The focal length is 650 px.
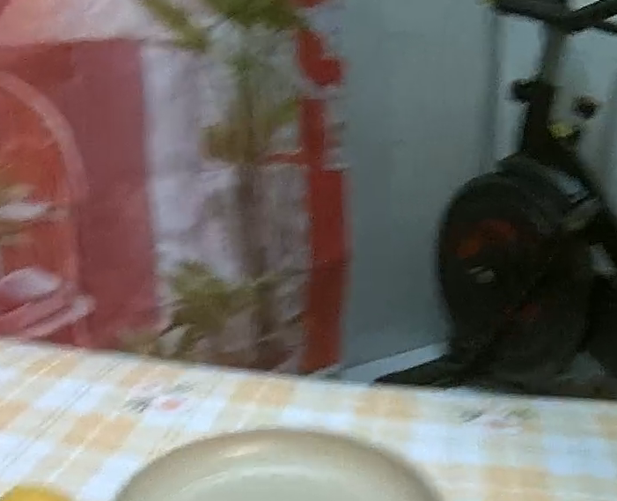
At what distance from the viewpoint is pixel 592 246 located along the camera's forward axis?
1281mm

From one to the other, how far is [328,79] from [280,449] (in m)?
0.801

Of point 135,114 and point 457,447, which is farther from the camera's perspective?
point 135,114

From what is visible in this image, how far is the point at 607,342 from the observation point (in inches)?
49.80

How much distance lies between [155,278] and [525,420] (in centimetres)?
60.6

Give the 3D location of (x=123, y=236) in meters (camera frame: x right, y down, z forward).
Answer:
(-0.257, -0.023, 0.900)

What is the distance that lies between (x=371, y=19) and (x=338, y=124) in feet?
1.706

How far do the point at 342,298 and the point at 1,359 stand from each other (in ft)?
2.366

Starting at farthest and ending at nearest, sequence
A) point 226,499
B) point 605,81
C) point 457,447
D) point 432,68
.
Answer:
1. point 432,68
2. point 605,81
3. point 457,447
4. point 226,499

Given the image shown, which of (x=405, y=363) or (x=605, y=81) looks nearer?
(x=605, y=81)

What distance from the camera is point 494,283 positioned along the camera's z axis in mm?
1474

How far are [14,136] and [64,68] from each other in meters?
0.111

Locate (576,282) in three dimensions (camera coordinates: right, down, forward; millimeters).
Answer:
(556, 46, 1280)

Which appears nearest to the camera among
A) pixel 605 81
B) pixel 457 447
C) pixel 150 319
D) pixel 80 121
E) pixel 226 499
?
pixel 226 499

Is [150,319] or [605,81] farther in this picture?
[605,81]

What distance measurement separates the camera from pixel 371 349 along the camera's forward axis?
1711mm

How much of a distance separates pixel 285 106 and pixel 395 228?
0.688 m

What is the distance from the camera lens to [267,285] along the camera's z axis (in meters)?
1.091

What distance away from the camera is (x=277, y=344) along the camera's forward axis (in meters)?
1.130

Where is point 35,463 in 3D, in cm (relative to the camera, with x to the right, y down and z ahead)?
(-19.7, 15.3, 43.1)

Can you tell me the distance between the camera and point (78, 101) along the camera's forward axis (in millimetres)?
809

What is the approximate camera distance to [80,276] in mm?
863

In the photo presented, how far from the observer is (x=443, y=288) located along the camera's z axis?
1635 mm
